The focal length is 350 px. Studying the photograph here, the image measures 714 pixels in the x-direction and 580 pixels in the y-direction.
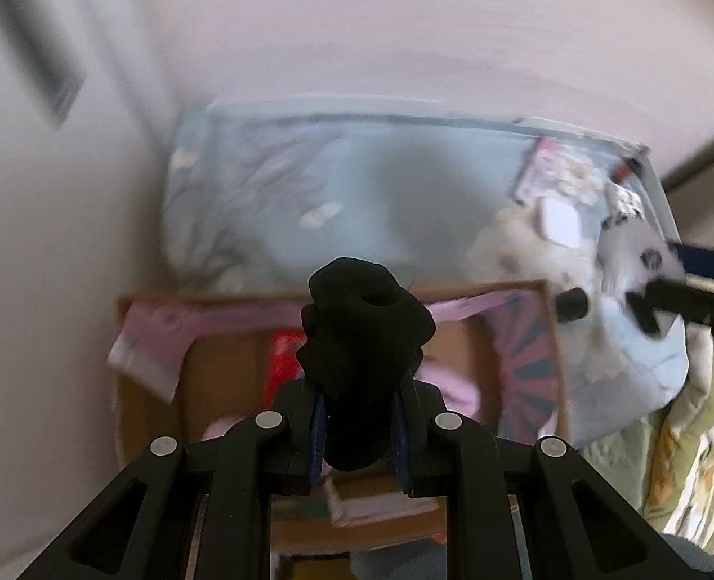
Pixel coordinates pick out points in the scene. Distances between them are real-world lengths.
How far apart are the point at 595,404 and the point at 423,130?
35.9 centimetres

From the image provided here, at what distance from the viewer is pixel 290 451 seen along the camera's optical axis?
2.91 inches

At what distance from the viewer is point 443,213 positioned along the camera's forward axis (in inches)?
13.58

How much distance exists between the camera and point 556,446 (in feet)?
0.217

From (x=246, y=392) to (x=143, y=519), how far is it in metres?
0.251

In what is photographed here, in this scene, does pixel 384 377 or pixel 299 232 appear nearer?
pixel 384 377

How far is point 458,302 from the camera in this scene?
26.6 cm

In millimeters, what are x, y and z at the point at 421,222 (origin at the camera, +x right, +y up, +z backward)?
(66, 69, -343)

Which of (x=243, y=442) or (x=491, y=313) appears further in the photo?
(x=491, y=313)

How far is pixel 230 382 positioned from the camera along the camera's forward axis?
28.7 centimetres

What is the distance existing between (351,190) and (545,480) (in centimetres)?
33.0

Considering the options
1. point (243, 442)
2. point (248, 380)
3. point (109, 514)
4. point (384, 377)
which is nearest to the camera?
point (109, 514)

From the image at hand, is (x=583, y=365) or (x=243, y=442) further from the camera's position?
(x=583, y=365)

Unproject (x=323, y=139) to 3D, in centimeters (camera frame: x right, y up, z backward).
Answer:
(-3.7, 16.6, -35.6)

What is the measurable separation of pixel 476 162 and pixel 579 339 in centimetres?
22.6

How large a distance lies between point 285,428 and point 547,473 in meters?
0.062

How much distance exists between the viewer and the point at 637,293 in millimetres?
312

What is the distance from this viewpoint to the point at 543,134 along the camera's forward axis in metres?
0.373

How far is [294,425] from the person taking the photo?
0.082 metres

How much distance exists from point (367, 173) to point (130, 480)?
34.6 centimetres

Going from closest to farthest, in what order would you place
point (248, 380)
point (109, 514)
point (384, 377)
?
point (109, 514)
point (384, 377)
point (248, 380)

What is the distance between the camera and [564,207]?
1.133 ft

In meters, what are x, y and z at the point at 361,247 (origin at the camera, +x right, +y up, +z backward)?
(0.004, 0.042, -0.338)
